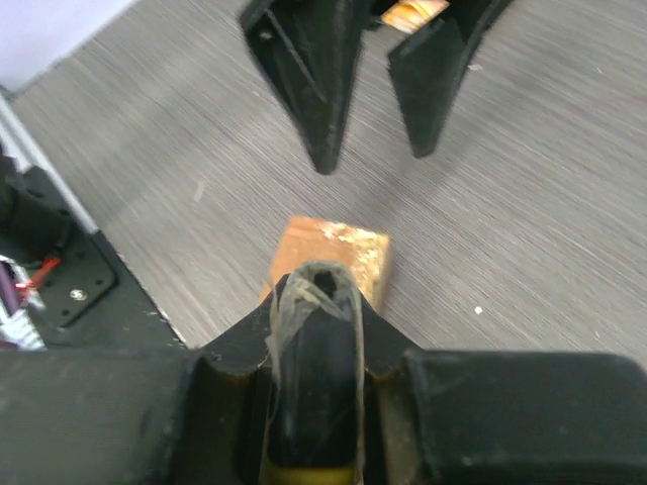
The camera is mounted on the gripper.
Please estimate how far the spot at pixel (365, 60) lies from the spot at pixel (525, 455). [inches]
Answer:
17.3 inches.
For this image, determine the depth of the spot at pixel (232, 140). [inches]
Answer:
16.2 inches.
From the camera's point of view, which is nearer: the spot at pixel (365, 60) or the spot at pixel (525, 455)?
Answer:
The spot at pixel (525, 455).
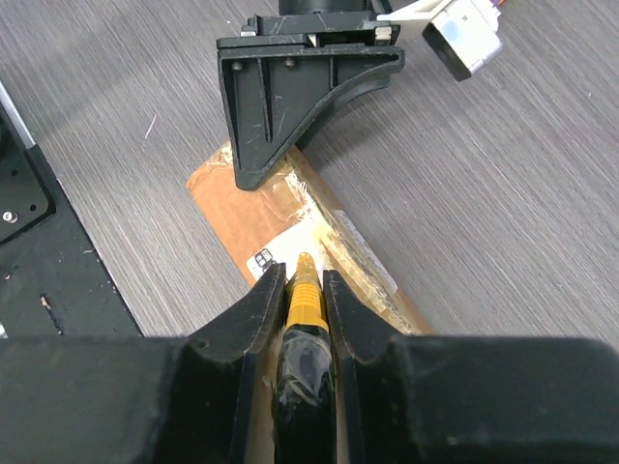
Please estimate how far the spot at pixel (381, 208) lies from the spot at pixel (87, 135). [inches]
Answer:
11.1 inches.
For this image, determine the depth of the spot at pixel (87, 135). [inches]
Answer:
14.0 inches.
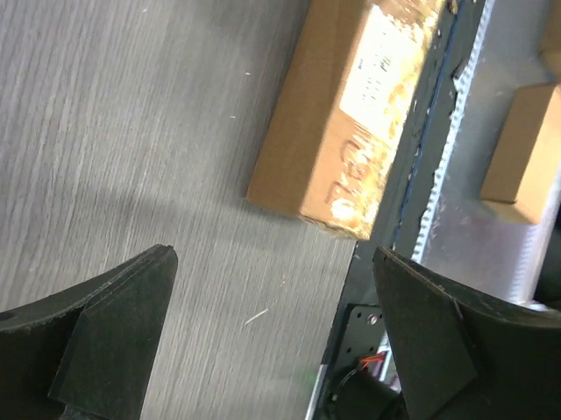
Please estimate how far the spot at pixel (151, 115) lies from the spot at pixel (174, 109). [inches]
Answer:
0.6 inches.
For this image, determine the depth of the spot at pixel (196, 267). [inches]
Answer:
10.2 inches.
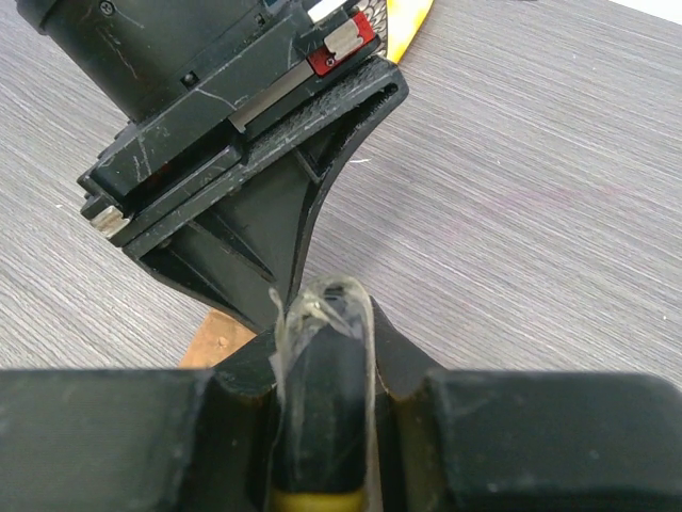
Please estimate how far the spot at pixel (250, 205) lies from the spot at pixel (517, 50). [inches]
Answer:
14.1 inches.
For this image, determine the depth of the spot at pixel (439, 33). [inches]
Answer:
15.7 inches.
